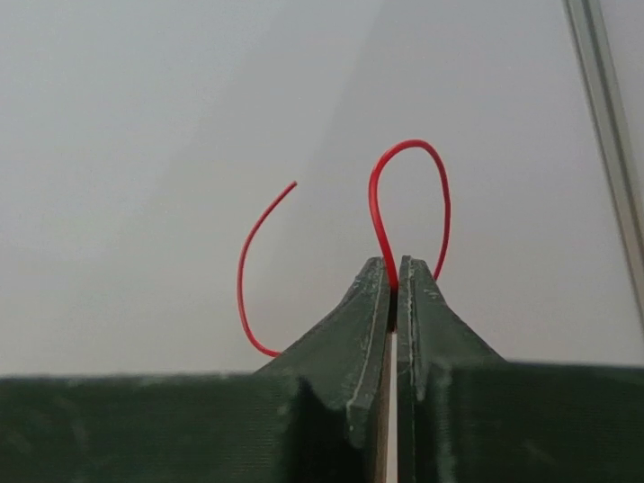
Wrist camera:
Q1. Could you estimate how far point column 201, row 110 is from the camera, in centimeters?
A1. Depth: 65.1 centimeters.

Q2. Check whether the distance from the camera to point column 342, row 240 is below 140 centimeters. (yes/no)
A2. yes

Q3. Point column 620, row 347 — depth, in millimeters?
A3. Roughly 792 millimeters.

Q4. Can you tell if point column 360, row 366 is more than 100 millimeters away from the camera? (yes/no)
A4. no

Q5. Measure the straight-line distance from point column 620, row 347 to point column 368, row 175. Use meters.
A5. 0.449 meters

